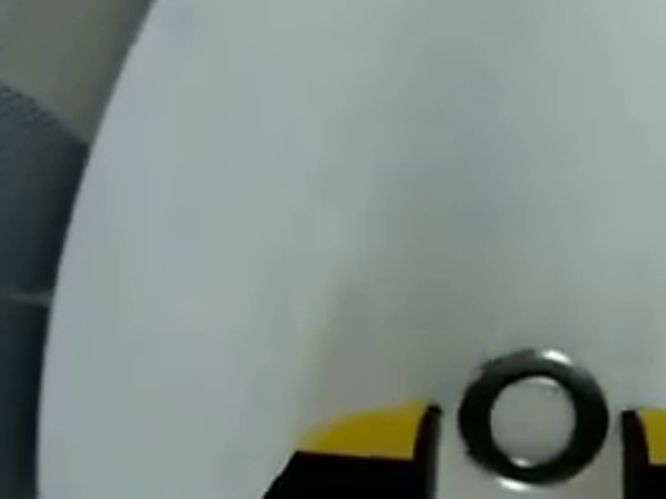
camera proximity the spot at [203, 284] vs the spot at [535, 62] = the spot at [535, 62]
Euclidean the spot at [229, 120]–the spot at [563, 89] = 99 mm
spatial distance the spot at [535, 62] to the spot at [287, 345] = 103 mm
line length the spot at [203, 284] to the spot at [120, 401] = 54 mm
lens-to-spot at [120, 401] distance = 166 mm
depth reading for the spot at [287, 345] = 146 mm
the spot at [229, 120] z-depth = 160 mm
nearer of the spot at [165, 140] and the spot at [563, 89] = the spot at [563, 89]
